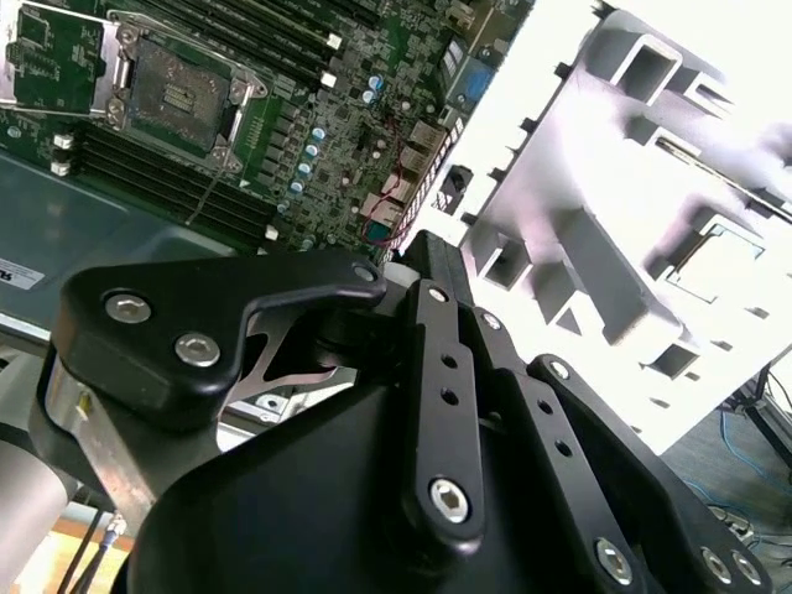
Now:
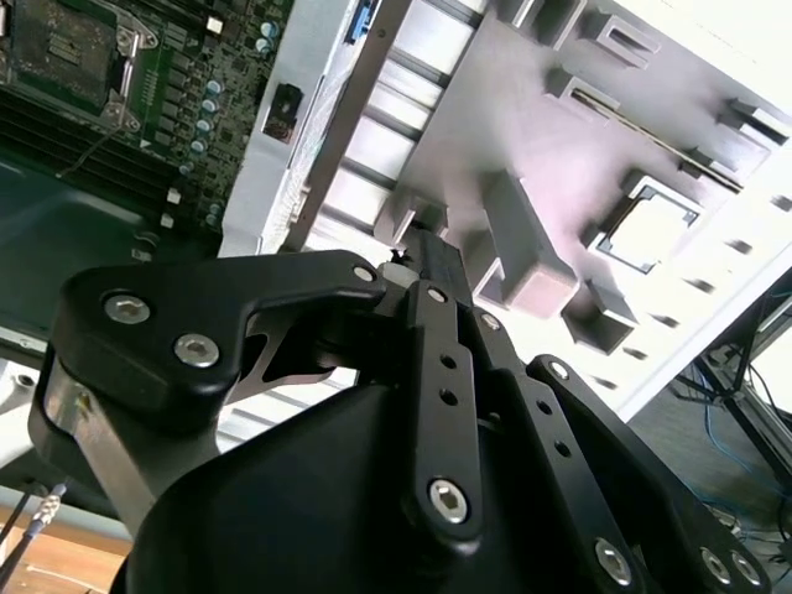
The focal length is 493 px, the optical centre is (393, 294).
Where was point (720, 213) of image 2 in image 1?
[783, 247]
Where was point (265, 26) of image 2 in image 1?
[373, 79]
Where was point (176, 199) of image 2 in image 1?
[274, 236]
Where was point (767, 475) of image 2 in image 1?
[782, 480]
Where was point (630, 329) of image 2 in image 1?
[696, 356]
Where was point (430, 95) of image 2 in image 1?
[516, 139]
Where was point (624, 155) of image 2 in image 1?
[697, 195]
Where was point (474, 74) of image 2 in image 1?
[559, 121]
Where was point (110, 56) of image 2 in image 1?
[222, 105]
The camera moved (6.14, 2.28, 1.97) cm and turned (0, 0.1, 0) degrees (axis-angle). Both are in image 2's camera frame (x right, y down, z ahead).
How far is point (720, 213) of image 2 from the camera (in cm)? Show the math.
In image 1: (783, 247)
Lens distortion: small
Without the rotation = (783, 247) rotated by (0, -0.1, 0) degrees = (782, 247)
Shift in x = 782 - 720 = 62 px
Pixels from centre = 782 - 393 = 389 px
Depth = (focal length * move right - pixels from centre * move ahead) / shift = (493 * 6.14 - 389 * 1.97) / 62 = (3027.02 - 766.33) / 62 = 2260.69 / 62 = 36.5 cm
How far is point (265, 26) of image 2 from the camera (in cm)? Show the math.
In image 1: (373, 79)
Lens distortion: small
Without the rotation = (373, 79) rotated by (0, -0.1, 0) degrees = (372, 79)
Shift in x = 372 - 265 = 107 px
Pixels from centre = 372 - 393 = -21 px
Depth = (focal length * move right - pixels from centre * move ahead) / shift = (493 * 6.14 - (-21) * 1.97) / 107 = (3027.02 - (-41.37)) / 107 = 3068.39 / 107 = 28.7 cm
